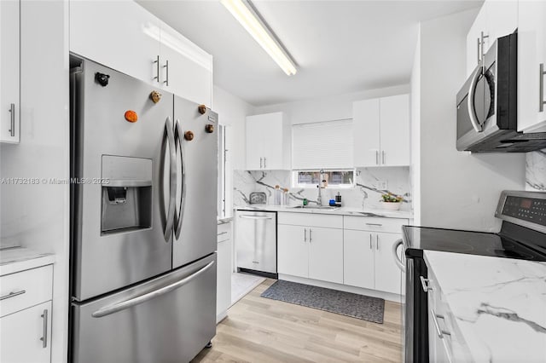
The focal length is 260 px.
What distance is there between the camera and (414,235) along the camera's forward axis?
1.71 meters

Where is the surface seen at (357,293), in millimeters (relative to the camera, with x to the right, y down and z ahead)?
(964, 1274, 2996)

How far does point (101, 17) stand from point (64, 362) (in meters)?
1.64

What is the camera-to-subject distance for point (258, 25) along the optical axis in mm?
1900

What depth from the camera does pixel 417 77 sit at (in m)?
2.19

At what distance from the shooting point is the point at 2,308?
102cm

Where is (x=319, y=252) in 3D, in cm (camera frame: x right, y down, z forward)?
(56, 85, 315)

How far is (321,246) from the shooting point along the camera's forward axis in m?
3.15

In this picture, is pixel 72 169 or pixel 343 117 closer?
pixel 72 169

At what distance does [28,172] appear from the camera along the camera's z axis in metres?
1.29

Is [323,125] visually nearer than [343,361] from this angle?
No

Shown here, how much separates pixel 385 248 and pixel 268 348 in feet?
5.22

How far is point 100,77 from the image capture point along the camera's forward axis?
3.98ft

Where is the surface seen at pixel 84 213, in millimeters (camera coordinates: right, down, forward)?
(-844, 143, 1179)

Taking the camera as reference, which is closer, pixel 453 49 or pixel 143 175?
pixel 143 175

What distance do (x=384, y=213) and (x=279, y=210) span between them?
4.09 feet

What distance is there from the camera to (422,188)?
2.00m

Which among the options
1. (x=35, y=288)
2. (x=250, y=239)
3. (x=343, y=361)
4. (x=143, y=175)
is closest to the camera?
(x=35, y=288)

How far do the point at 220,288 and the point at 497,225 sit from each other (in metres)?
2.15

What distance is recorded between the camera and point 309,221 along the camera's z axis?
3.23 meters

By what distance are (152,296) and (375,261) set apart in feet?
7.49

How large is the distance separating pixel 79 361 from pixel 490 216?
2506 millimetres

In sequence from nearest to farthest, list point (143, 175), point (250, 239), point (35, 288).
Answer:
point (35, 288) → point (143, 175) → point (250, 239)
